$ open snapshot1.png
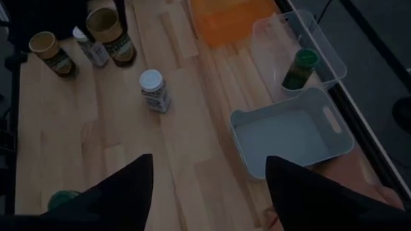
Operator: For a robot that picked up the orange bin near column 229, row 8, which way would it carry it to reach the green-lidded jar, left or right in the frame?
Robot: Right
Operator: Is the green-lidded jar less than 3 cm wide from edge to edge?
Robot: Nope
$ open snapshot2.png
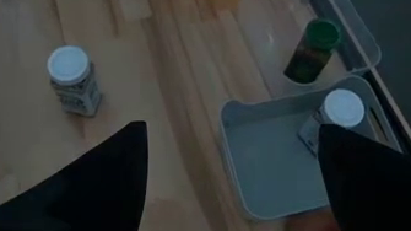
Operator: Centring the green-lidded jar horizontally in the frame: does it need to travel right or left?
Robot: Left
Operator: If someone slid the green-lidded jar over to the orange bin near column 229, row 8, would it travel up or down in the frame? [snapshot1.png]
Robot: Up
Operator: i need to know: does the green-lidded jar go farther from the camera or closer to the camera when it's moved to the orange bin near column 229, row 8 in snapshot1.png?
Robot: Farther
